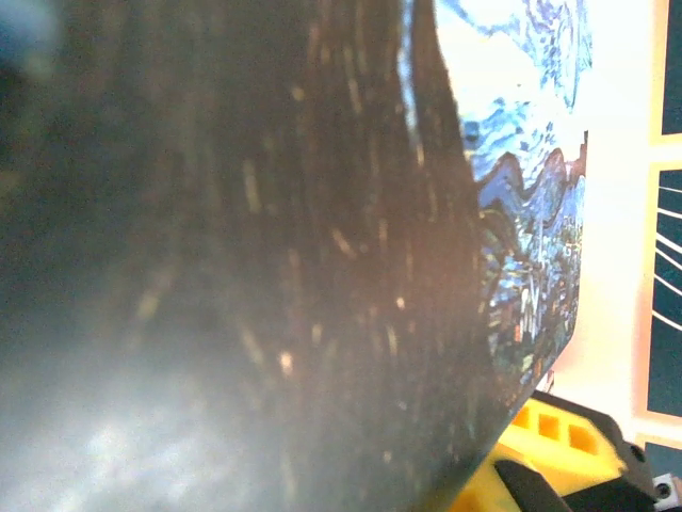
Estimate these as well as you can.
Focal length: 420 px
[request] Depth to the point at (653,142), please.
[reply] Around 50.0 cm.
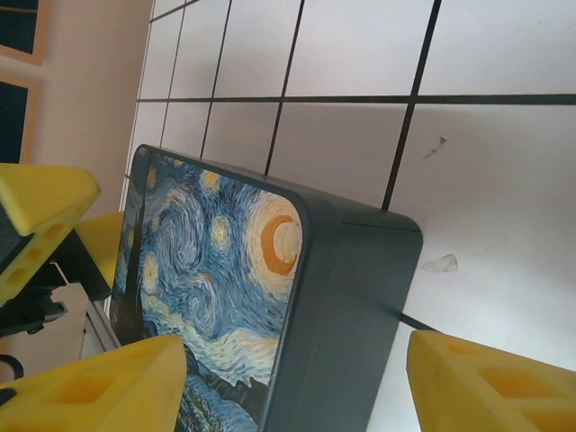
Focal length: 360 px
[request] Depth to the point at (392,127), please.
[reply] Around 17.6 cm.
